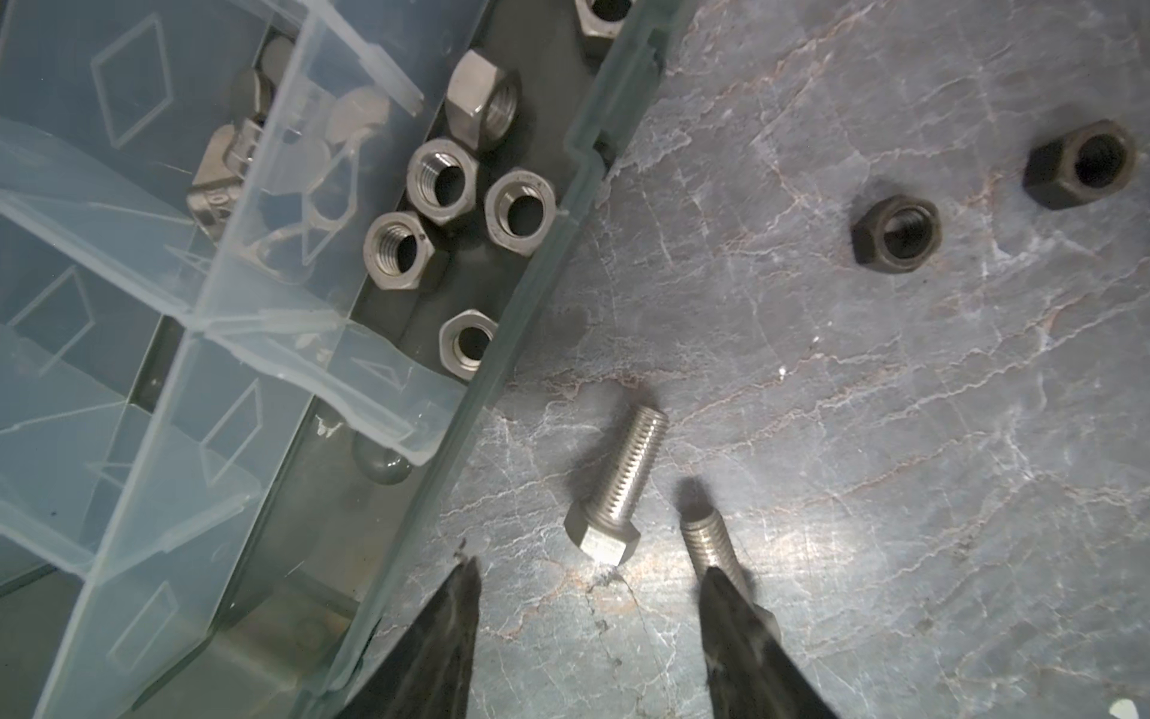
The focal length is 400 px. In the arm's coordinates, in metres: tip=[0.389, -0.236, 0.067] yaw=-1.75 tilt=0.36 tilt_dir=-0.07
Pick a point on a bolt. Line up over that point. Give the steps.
Bolt: pixel (601, 530)
Spot straight below the gripper: (589, 494)
Gap right in the picture ≈ 0.004 m
Gap up in the picture ≈ -0.007 m
Picture right, in the arm's axes = (cos(yaw), sin(yaw)) = (cos(-1.75), sin(-1.75)) = (-0.178, -0.984)
Picture up, in the arm's axes = (-sin(yaw), cos(yaw)) = (0.984, -0.178)
Move = gap right × picture right + gap up × picture up = 0.004 × (-0.178, -0.984) + (-0.007) × (0.984, -0.178) = (-0.008, -0.003) m
Goal = tip + move = (0.389, -0.236) + (-0.008, -0.003) = (0.381, -0.239) m
Distance to move = √((-0.008)² + (-0.003)²) = 0.009 m
Lined up already (within 0.02 m)? 0.009 < 0.02, so yes
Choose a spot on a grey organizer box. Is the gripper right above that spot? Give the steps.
Grey organizer box: pixel (162, 462)
Spot straight below the gripper: (589, 494)
Gap right in the picture ≈ -0.109 m
Gap up in the picture ≈ 0.024 m
Picture right, in the arm's axes = (cos(yaw), sin(yaw)) = (cos(-1.75), sin(-1.75)) = (-0.178, -0.984)
Picture up, in the arm's axes = (-sin(yaw), cos(yaw)) = (0.984, -0.178)
Move = gap right × picture right + gap up × picture up = -0.109 × (-0.178, -0.984) + 0.024 × (0.984, -0.178) = (0.043, 0.103) m
Goal = tip + move = (0.389, -0.236) + (0.043, 0.103) = (0.432, -0.133) m
Distance to move = √(0.043² + 0.103²) = 0.112 m
Lined up (within 0.02 m)? 0.112 ≥ 0.02, so no
